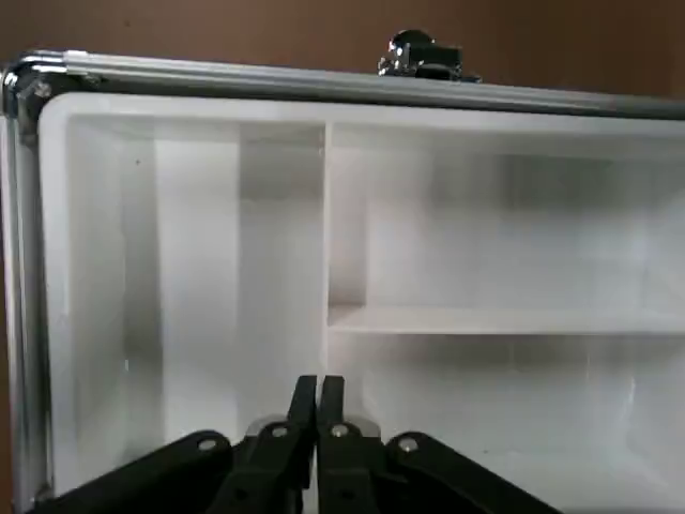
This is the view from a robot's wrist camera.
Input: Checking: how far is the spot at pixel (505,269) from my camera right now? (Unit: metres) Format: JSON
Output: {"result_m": 0.169}
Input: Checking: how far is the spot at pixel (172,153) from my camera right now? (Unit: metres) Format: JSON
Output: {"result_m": 0.150}
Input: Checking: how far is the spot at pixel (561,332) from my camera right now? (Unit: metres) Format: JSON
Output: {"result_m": 0.164}
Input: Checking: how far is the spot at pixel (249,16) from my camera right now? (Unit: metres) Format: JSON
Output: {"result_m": 0.230}
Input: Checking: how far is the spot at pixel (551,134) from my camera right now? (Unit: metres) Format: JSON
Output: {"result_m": 0.134}
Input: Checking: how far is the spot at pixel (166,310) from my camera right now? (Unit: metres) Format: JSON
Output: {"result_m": 0.157}
